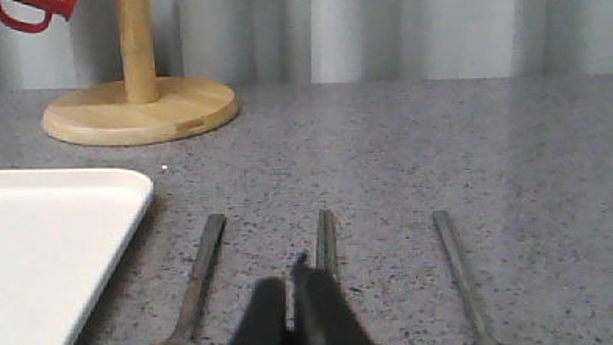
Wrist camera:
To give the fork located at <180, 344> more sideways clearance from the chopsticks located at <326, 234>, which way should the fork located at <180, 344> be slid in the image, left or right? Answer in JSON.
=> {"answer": "left"}
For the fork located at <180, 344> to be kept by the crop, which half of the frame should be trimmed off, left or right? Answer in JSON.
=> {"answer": "right"}
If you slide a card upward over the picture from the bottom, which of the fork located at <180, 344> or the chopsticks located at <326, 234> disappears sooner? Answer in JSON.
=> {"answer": "the fork"}
